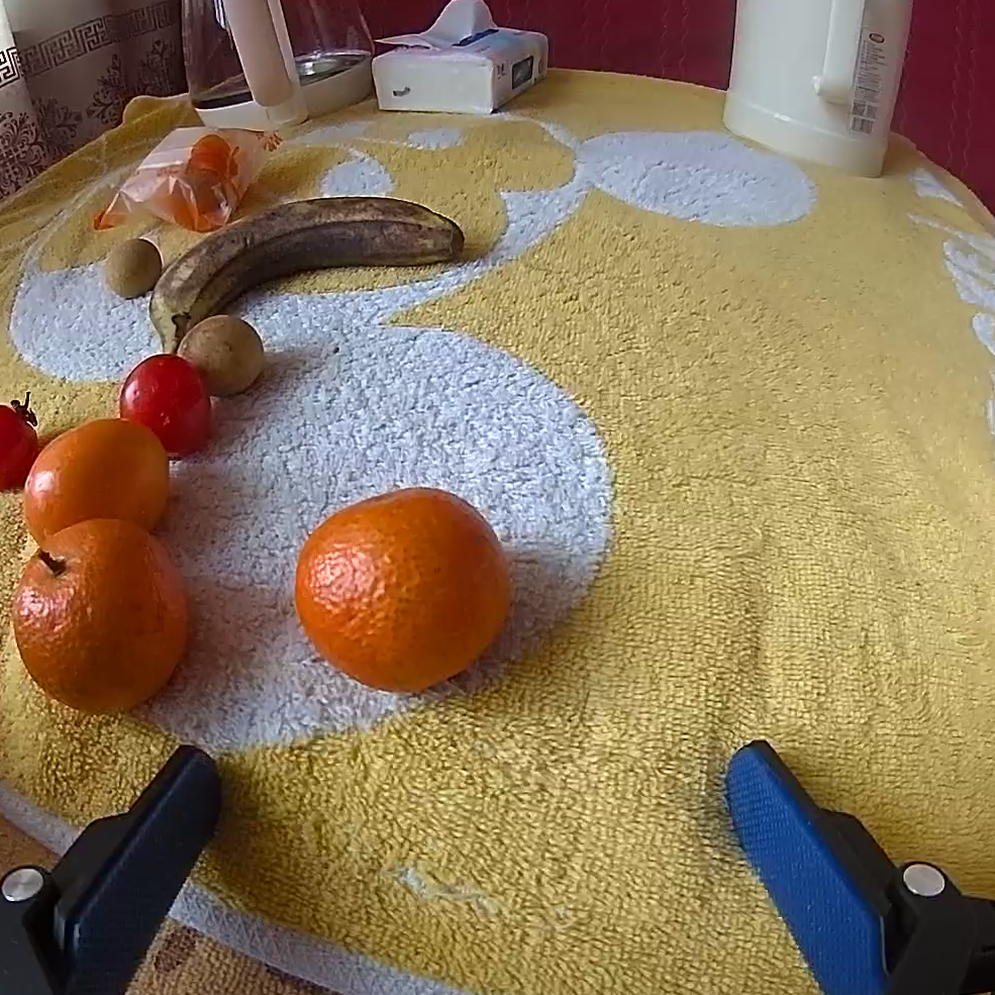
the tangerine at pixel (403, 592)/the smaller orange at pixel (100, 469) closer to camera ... The tangerine
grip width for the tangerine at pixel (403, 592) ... 0.04 meters
